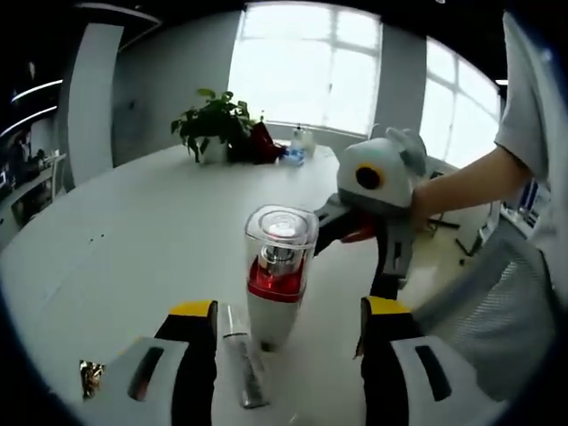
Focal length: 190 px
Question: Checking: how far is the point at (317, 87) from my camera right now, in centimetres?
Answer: Approximately 186 centimetres

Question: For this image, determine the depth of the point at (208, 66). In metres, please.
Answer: Approximately 1.75 metres

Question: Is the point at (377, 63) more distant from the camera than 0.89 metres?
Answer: Yes

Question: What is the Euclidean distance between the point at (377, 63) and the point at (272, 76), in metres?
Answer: Approximately 1.30 metres

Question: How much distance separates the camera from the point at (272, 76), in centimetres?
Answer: Approximately 184 centimetres

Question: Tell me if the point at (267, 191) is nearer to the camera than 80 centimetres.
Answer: Yes

